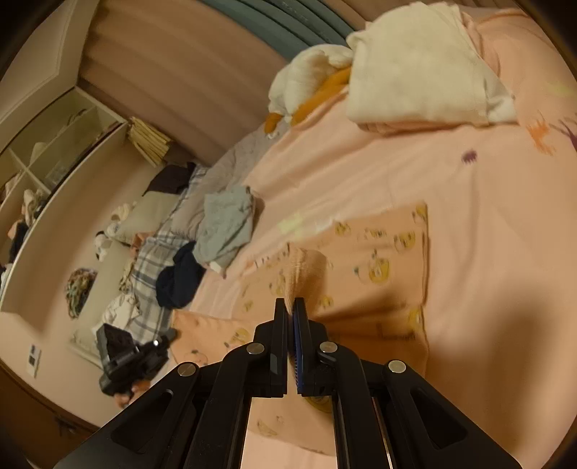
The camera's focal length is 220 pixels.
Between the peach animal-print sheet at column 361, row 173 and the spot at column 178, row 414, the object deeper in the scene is the peach animal-print sheet at column 361, row 173.
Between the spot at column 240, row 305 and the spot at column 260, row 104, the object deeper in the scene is the spot at column 260, row 104.
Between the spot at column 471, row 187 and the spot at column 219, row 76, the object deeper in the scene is the spot at column 219, row 76.
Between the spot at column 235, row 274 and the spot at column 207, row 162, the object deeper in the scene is the spot at column 207, row 162.
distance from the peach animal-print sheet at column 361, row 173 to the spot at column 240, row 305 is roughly 33.5 centimeters
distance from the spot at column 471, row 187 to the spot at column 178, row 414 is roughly 30.4 centimeters
